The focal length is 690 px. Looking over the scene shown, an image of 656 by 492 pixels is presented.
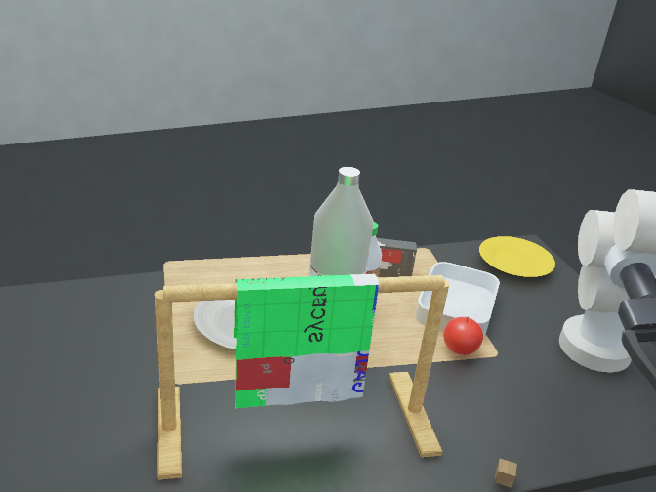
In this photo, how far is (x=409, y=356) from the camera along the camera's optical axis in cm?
113.0

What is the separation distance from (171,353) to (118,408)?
178mm

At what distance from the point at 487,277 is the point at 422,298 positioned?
0.15 m

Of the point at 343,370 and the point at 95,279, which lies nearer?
the point at 343,370

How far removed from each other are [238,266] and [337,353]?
45.1 centimetres

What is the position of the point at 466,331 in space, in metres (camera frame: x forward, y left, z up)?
(1.114, -0.220, -0.137)

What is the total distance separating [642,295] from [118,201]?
2.32 m

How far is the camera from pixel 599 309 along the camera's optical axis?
1.10 meters

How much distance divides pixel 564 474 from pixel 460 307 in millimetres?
373

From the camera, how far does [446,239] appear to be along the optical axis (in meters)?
2.84

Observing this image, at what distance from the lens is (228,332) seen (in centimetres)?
113.2

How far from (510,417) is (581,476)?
0.413 ft

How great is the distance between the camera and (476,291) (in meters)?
1.30

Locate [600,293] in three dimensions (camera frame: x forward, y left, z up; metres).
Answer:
(1.081, -0.419, -0.073)

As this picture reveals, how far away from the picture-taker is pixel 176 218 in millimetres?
2788

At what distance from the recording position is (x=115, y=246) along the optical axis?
101.17 inches

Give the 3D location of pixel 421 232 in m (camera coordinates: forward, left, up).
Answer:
(2.866, -0.384, 0.054)

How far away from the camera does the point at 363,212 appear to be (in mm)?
998

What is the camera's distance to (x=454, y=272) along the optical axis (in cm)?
132.3
